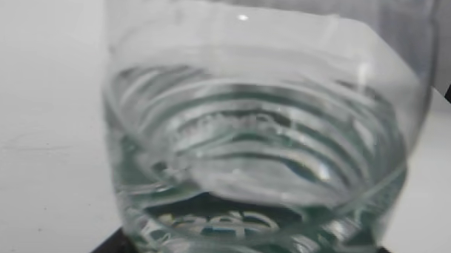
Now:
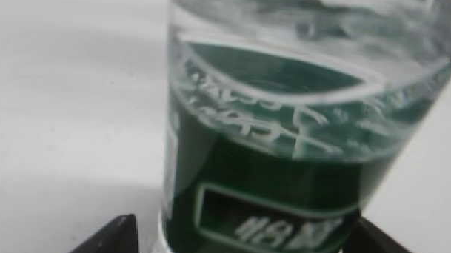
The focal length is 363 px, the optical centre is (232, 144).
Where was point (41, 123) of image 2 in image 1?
[32, 202]
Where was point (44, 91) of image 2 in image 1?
[38, 165]
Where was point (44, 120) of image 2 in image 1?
[34, 199]
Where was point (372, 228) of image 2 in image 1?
on the gripper
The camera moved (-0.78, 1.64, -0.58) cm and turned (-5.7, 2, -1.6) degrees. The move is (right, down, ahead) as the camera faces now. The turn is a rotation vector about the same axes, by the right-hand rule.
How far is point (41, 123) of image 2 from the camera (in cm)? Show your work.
Match in image 1: (32, 202)
Lens distortion: small
With the camera's turn undone = (32, 202) rotated by (5.7, -2, 1.6) degrees = (16, 160)
Parallax in y = 160 - 123 = 37 px
Pixels from centre = 160 - 144 = 16 px
Depth = (focal length × move down - pixels from centre × move ahead) / parallax = (363 × 1.64 - 16 × (-0.58)) / 37 = (595.32 - (-9.28)) / 37 = 604.6 / 37 = 16.3 cm
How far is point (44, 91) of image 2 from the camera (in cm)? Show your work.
Match in image 1: (38, 165)
Lens distortion: small
With the camera's turn undone = (38, 165) rotated by (5.7, -2, 1.6) degrees = (21, 123)
Parallax in y = 123 - 91 = 32 px
Pixels from centre = 123 - 144 = -21 px
Depth = (focal length × move down - pixels from centre × move ahead) / parallax = (363 × 1.64 - (-21) × (-0.58)) / 32 = (595.32 - 12.18) / 32 = 583.14 / 32 = 18.2 cm
